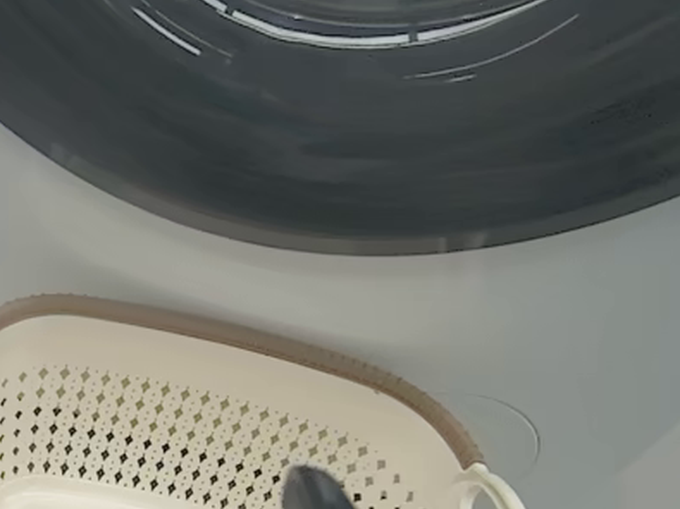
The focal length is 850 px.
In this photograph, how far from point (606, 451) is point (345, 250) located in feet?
0.79

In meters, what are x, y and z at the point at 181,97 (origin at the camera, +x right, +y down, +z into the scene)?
(-0.067, -0.068, 0.364)

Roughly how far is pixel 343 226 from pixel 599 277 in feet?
0.47

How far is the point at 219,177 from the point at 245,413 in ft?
0.58

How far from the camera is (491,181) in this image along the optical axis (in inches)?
15.13

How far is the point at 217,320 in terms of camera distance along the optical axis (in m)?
0.47

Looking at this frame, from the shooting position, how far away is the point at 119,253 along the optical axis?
44.6cm

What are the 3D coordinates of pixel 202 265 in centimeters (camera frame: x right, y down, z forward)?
(-7.3, 0.6, 45.1)

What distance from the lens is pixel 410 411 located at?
48.2 centimetres

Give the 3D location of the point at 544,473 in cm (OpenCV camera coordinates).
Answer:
(12.6, 13.9, 55.6)

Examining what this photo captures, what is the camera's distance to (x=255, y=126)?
37.3 cm

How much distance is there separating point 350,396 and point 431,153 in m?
0.17

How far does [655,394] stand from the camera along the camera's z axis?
509mm

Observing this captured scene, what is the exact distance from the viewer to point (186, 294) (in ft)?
1.52

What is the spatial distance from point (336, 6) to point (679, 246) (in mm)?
199

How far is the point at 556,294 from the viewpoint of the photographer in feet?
1.53

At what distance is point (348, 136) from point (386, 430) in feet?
0.62

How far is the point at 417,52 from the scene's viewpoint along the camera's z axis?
38.7 cm
